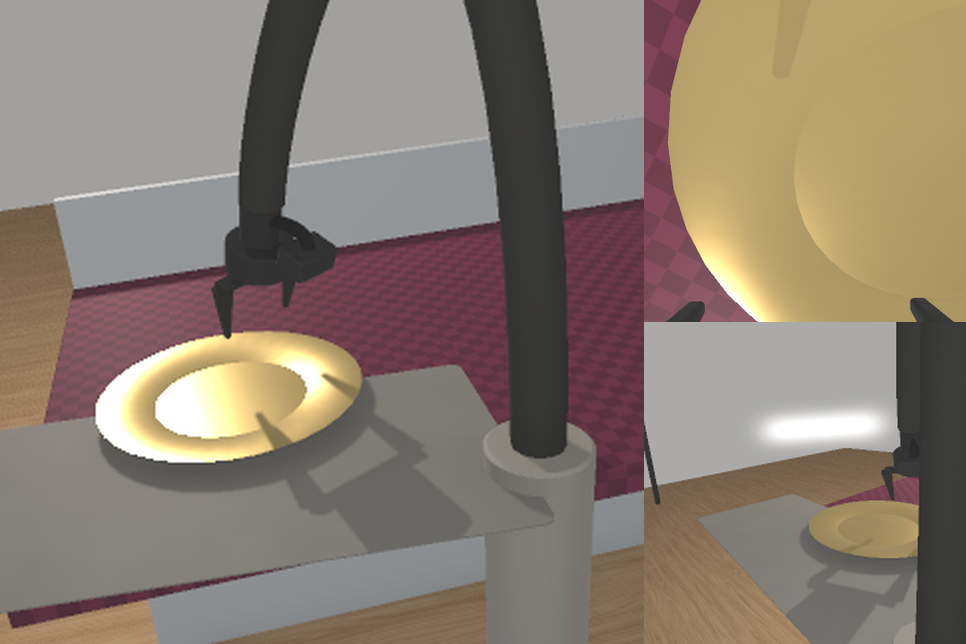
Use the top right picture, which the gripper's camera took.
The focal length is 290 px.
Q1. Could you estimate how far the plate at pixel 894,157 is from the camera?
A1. 5.4 inches

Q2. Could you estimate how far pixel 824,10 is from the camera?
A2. 4.3 inches

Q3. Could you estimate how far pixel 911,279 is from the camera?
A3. 6.5 inches

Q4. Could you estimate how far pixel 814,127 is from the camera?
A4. 5.3 inches

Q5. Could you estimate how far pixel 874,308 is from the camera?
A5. 6.7 inches

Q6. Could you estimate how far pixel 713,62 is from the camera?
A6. 4.6 inches

